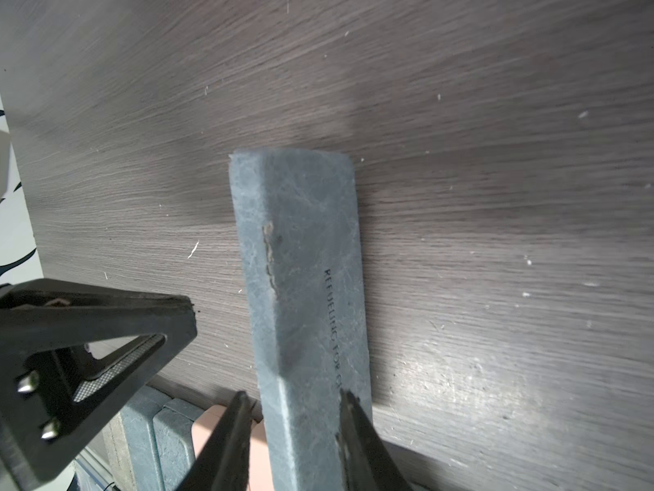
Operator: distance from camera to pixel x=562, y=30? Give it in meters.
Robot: Approx. 0.115 m
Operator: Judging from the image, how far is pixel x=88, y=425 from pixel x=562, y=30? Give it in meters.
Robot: Approx. 0.250 m
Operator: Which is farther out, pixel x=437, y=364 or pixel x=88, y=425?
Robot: Pixel x=437, y=364
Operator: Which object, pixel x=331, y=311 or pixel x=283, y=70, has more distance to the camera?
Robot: Pixel x=283, y=70
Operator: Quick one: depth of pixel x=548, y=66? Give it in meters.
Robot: Approx. 0.119 m
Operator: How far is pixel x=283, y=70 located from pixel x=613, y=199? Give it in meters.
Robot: Approx. 0.171 m
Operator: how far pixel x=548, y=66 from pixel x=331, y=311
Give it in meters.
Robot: Approx. 0.130 m
